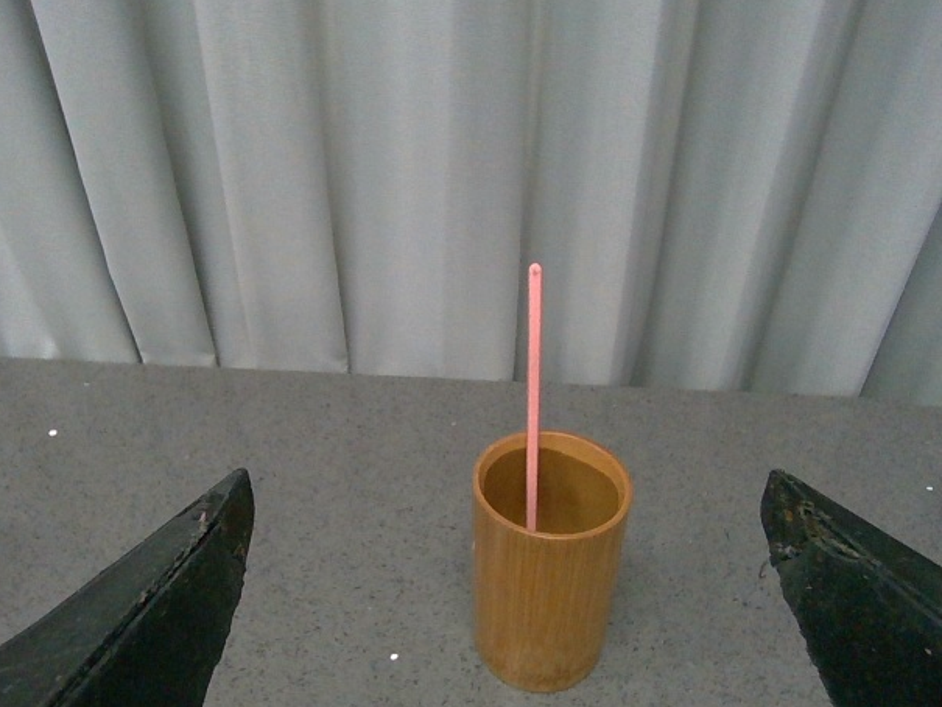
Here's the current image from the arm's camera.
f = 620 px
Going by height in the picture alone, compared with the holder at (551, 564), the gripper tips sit higher.
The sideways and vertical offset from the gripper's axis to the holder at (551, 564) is 4.4 cm to the right and 17.3 cm down.
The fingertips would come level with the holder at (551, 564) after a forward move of 13.3 cm.
